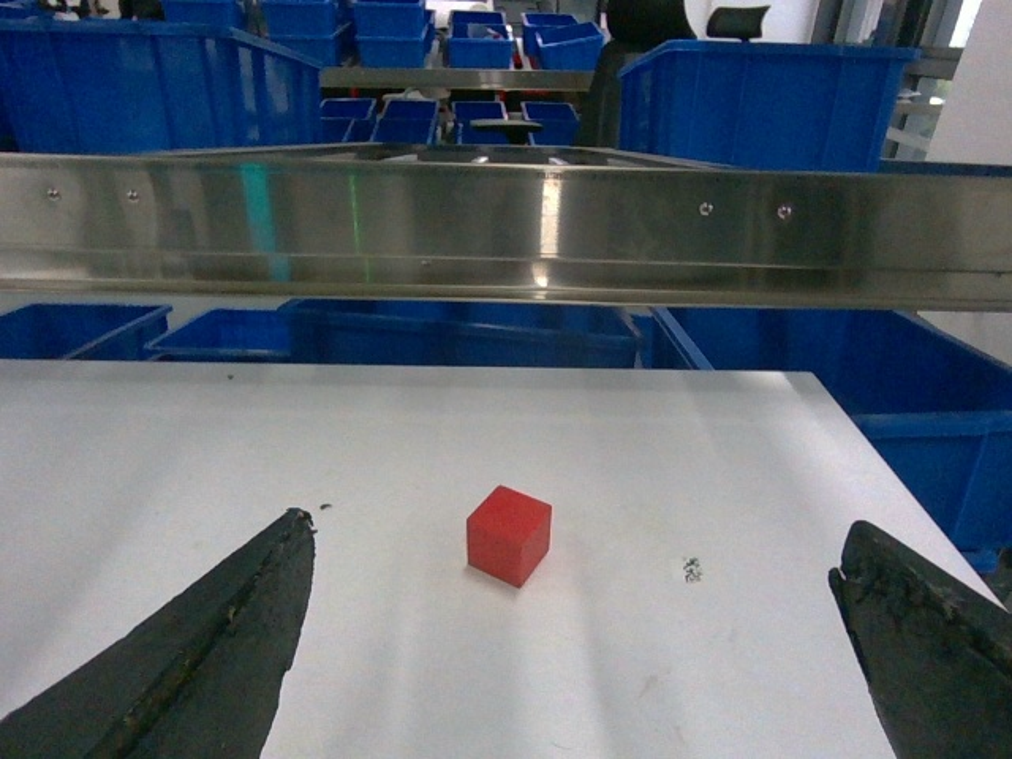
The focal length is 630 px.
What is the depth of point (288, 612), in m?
0.089
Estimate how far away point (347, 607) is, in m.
0.329
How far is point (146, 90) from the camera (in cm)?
87.1
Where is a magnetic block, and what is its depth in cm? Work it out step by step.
Pixel: (509, 536)
Opposite edges: (488, 575), (526, 495)
Span in the image = √((526 - 488)² + (575 - 495)²) = 89 px
Real span ≈ 4.8 cm
Depth = focal length · real span / span in the image = 630 · 4.8 / 89 = 34.0 cm
